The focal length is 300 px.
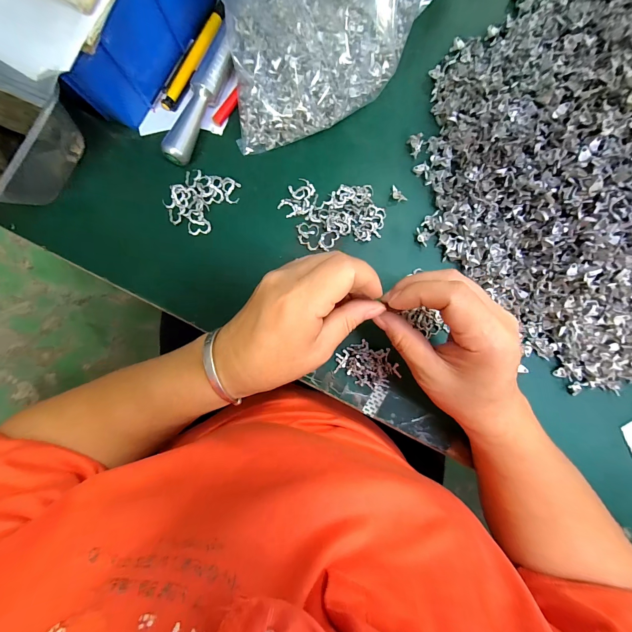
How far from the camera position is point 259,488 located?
17.0 centimetres

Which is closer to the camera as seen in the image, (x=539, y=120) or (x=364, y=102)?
(x=539, y=120)

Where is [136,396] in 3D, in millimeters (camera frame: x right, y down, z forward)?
(-120, 54, 197)

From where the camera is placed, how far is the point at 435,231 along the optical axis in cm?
26.9

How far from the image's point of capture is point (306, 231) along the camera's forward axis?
266 millimetres

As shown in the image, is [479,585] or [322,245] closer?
[479,585]

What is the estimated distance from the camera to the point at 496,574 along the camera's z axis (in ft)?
0.589

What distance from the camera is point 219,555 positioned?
0.134 m

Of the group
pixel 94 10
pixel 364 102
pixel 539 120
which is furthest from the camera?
pixel 364 102

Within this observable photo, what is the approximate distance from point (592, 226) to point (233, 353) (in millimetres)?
282

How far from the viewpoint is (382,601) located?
0.507 feet

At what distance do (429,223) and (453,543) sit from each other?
0.794 ft

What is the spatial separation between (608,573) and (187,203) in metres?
0.422

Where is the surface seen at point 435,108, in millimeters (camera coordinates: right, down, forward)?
(107, -186, 266)

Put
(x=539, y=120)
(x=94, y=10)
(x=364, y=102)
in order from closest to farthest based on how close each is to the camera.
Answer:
(x=94, y=10) < (x=539, y=120) < (x=364, y=102)

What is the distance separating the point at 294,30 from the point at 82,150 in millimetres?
203

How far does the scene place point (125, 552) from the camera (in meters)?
0.130

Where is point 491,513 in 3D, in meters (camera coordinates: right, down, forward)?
(0.147, 0.165, 0.247)

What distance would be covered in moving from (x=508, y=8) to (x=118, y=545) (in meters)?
0.488

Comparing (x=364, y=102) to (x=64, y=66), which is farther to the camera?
(x=364, y=102)

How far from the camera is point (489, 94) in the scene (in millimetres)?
244

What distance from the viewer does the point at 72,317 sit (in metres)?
0.964

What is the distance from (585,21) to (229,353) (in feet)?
1.272
